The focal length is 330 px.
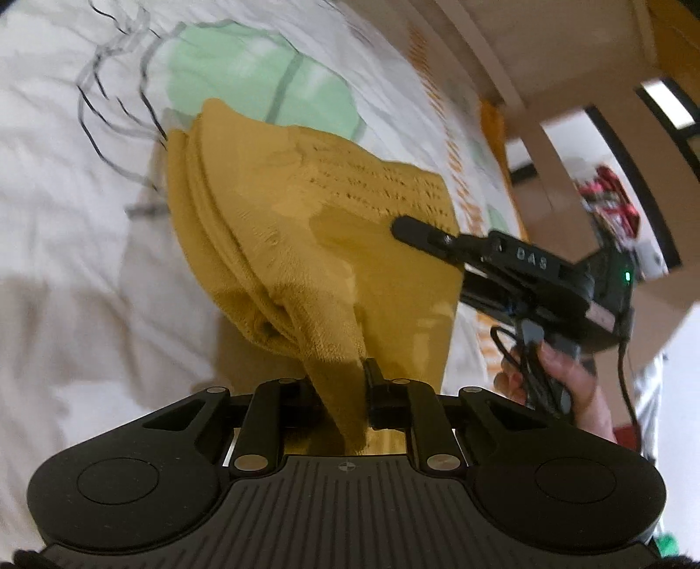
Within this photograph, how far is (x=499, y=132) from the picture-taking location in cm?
91.8

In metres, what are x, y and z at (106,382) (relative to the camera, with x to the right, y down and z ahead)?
(-0.100, 0.036, 0.105)

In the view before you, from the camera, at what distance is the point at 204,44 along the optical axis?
0.644ft

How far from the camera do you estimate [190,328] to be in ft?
0.47

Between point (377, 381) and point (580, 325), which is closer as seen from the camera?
point (377, 381)

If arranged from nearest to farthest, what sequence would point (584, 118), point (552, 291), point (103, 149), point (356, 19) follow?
point (103, 149) < point (552, 291) < point (356, 19) < point (584, 118)

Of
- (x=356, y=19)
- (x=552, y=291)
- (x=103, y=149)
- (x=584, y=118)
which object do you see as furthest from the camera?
(x=584, y=118)

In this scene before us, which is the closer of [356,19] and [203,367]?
[203,367]

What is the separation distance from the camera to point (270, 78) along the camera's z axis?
24.9 cm

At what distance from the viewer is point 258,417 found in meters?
0.08

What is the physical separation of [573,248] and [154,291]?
105.0 centimetres

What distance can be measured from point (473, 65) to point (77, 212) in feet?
3.98

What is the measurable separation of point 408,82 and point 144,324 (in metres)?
0.62

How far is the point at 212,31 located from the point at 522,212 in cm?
104.0

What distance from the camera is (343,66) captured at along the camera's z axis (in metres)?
0.36

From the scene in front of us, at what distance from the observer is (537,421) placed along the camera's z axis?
0.07 m

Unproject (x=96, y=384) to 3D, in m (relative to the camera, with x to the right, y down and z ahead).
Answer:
(-0.103, 0.037, 0.101)

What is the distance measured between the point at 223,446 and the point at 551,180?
1175mm

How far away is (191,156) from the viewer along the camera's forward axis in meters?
0.14

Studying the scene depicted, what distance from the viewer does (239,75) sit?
0.22m

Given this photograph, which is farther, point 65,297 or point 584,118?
point 584,118

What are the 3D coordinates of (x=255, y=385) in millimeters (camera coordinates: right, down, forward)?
(-47, 47, 160)

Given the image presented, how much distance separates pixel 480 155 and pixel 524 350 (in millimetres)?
719
